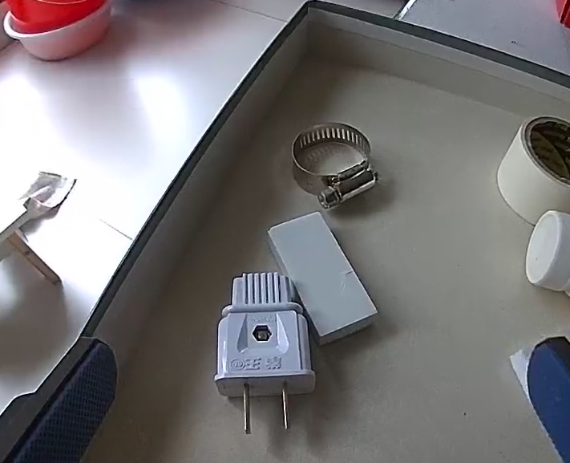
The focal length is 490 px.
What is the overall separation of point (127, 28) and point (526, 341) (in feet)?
4.261

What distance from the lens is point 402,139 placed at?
23.2cm

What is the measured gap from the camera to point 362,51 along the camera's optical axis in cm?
25.7

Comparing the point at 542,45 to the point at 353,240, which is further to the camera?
the point at 542,45

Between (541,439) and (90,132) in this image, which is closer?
(541,439)

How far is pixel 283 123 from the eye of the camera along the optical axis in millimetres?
237

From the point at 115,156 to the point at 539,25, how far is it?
0.833m

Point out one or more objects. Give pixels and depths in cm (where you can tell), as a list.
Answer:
- grey plug [264, 345]: 15.6 cm
- metal hose clamp [334, 160]: 21.7 cm
- shallow grey tray [206, 168]: 19.3 cm
- grey block [322, 269]: 17.8 cm
- cream tape roll [563, 168]

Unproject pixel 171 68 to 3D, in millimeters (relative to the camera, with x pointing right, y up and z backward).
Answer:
(-275, 382, -1106)

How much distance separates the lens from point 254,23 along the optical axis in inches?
47.54

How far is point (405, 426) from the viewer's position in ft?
0.514

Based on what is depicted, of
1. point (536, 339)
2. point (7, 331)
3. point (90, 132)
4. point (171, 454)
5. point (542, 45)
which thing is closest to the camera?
point (171, 454)

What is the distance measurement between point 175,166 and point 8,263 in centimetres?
37.4

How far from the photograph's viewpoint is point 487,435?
6.07 inches

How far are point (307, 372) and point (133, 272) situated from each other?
6.6cm

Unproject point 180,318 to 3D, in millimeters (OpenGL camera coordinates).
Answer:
(-39, -32, -180)

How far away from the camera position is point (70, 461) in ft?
0.279

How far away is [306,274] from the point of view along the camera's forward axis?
0.582 ft
